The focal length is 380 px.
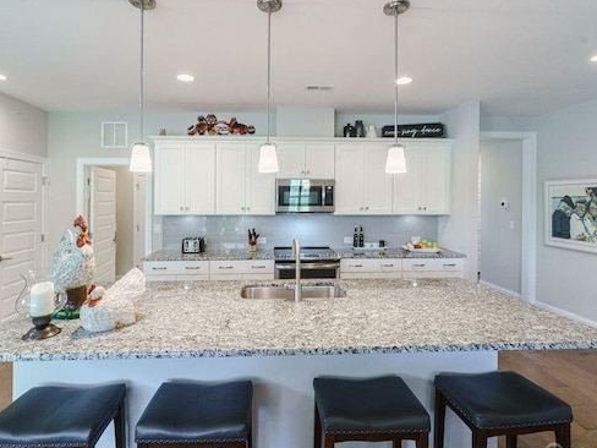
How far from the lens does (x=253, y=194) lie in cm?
460

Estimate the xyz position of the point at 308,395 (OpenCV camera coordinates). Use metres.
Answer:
(0.06, 0.87, 1.93)

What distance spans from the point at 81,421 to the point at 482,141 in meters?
5.34

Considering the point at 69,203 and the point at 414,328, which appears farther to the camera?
the point at 69,203

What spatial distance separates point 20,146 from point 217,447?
4.49 metres

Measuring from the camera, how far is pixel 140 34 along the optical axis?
2786 mm

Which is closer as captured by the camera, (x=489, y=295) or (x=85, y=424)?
(x=85, y=424)

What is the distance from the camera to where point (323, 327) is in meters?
1.72

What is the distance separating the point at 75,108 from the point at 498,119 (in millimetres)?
5293

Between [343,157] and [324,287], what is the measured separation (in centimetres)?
229

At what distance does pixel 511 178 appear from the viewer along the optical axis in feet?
17.6

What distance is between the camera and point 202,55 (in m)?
3.12

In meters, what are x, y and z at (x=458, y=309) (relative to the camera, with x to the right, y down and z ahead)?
(0.86, 0.46, 1.97)

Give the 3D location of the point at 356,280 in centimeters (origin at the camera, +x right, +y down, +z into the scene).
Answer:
(44, 42, 280)

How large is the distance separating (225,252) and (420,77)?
9.32 feet

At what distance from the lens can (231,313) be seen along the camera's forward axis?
1.97 metres

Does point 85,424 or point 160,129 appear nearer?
point 85,424

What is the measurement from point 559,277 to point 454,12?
12.3 ft

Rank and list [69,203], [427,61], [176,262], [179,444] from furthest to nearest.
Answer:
[69,203] > [176,262] > [427,61] > [179,444]

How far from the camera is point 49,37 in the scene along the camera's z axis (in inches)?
114

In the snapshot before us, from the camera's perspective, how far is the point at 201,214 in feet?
15.2

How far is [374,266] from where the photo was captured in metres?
4.22

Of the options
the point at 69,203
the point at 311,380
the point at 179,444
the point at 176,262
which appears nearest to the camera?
the point at 179,444
